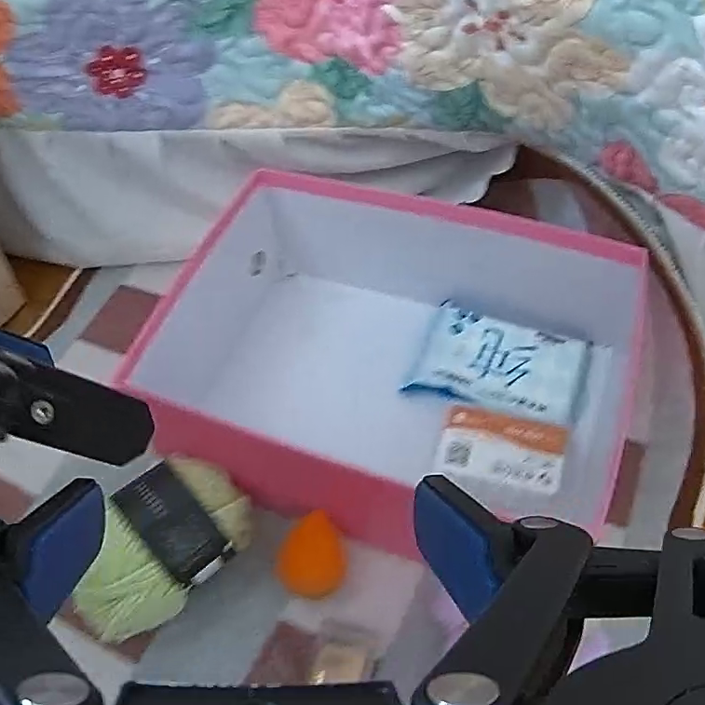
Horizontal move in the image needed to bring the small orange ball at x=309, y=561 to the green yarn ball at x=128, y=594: left.
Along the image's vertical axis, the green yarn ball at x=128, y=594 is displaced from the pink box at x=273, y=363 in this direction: down.
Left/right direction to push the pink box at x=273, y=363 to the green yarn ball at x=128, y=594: left.
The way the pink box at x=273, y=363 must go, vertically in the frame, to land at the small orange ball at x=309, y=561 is down.
